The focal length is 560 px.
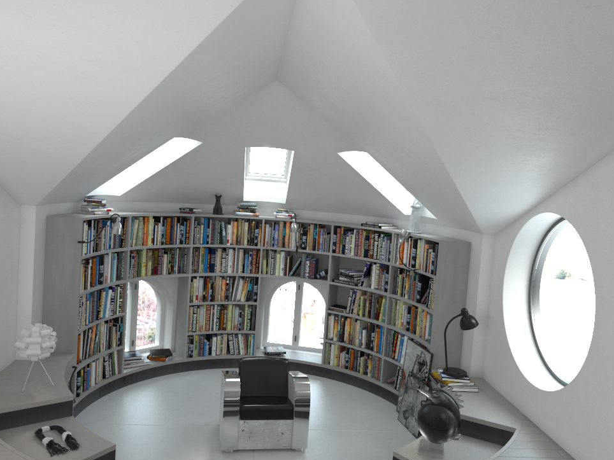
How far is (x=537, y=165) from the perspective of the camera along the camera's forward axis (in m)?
4.15

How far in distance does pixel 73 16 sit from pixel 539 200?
382 cm

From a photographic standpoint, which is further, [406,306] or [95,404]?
[406,306]

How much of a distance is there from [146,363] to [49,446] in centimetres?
288

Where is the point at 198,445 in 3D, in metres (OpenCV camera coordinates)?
(-1.03, 2.05, 5.41)

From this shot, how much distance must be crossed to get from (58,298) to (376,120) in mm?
3607

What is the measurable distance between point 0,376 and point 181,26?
3769 millimetres

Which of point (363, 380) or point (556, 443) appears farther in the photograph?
point (363, 380)

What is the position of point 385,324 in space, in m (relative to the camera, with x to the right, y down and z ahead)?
(0.95, 1.15, 6.91)

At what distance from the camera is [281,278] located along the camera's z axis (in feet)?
24.8

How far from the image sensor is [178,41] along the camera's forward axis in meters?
2.87

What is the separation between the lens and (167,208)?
731 cm

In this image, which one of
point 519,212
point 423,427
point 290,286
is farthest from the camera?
point 290,286

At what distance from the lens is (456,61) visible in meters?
2.97

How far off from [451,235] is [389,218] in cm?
106

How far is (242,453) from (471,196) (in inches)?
124

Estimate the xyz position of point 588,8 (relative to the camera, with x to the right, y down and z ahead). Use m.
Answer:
(1.29, -1.01, 2.56)

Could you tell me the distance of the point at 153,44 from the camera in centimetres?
290

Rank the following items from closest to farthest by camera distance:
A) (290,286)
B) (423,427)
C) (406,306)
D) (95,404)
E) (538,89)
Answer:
1. (538,89)
2. (423,427)
3. (95,404)
4. (406,306)
5. (290,286)

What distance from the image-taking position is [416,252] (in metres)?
6.53

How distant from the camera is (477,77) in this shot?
310 centimetres

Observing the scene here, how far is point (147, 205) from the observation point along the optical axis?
23.3 ft

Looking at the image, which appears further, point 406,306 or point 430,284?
point 406,306
